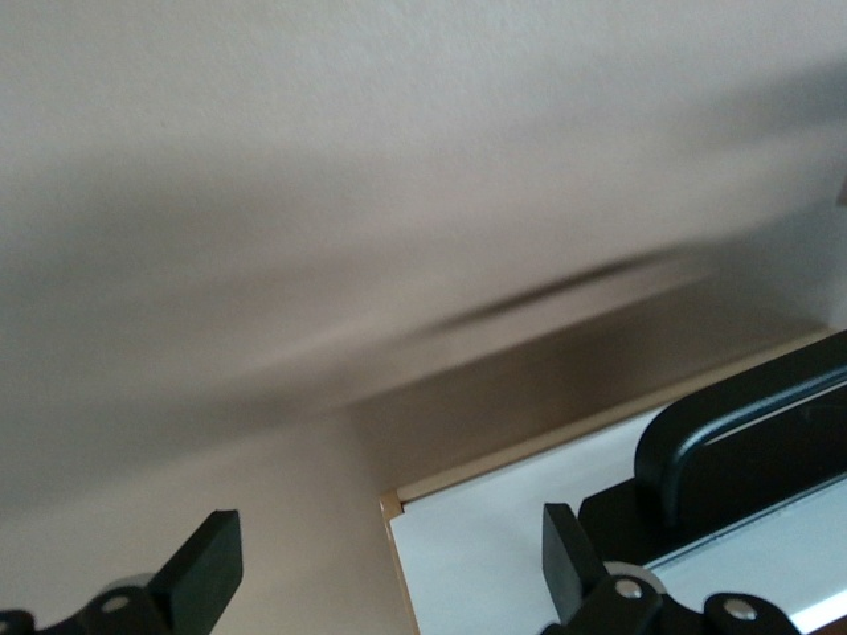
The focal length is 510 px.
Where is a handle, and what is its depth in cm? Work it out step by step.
Position in the image: (772, 386)
Edge pixels: (641, 494), (818, 341)
Apparent span = sqrt((818 - 641)^2 + (494 - 341)^2) = 234 px
True span ≈ 9.4 cm
Distance from the camera = focal length * true span / apparent span = 510 * 9.4 / 234 = 20.5 cm
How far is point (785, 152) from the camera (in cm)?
30.1
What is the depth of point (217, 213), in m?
0.23
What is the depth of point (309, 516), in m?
0.31
